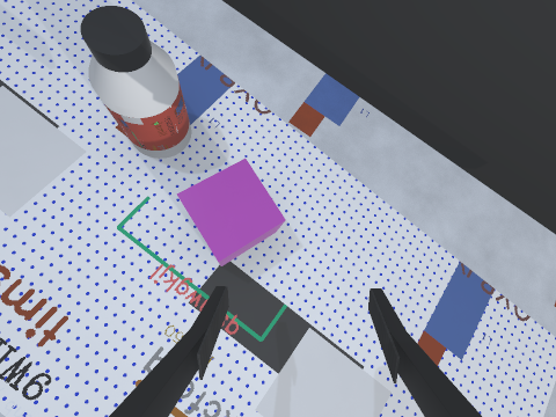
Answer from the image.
Camera distance of the block at (232, 211) (cm)? Tell me briefly.
20.0 centimeters or so.
Camera distance of pixel (499, 374) (cm)? Tell me briefly.
25.0 centimeters or so.
Camera distance of the bottle at (136, 81) (cm)? Tell me briefly.
17.4 centimeters or so.
Camera distance of pixel (48, 338) (cm)? Tell me briefly.
21.4 centimeters or so.
Camera distance of pixel (403, 404) (cm)? Tell me briefly.
23.4 centimeters or so.
